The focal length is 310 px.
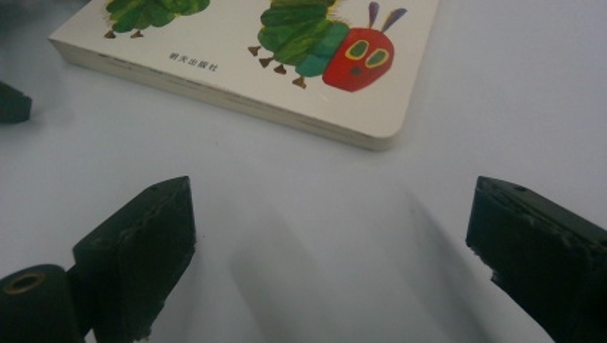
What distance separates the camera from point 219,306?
0.103 meters

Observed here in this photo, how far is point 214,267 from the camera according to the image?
0.110 m

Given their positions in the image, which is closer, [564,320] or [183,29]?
[564,320]

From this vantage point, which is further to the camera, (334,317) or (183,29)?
(183,29)

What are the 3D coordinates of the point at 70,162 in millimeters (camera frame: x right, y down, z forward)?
(-102, -4, 136)

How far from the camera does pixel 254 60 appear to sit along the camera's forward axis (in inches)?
5.77

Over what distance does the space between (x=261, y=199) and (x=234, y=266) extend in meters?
0.027

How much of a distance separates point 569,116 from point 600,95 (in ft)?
0.073

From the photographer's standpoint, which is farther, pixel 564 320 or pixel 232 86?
pixel 232 86

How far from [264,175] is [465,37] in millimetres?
131

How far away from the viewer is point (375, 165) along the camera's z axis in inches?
5.04

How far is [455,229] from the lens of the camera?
0.370 feet

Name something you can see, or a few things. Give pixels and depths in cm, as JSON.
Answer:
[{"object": "book", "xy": [258, 65], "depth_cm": 14.5}]

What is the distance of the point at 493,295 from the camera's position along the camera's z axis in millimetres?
101

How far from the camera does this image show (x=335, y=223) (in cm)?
11.6

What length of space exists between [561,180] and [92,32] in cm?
22.6

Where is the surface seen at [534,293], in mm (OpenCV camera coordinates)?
(51, 27, 67)

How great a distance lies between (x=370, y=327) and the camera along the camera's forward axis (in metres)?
0.098
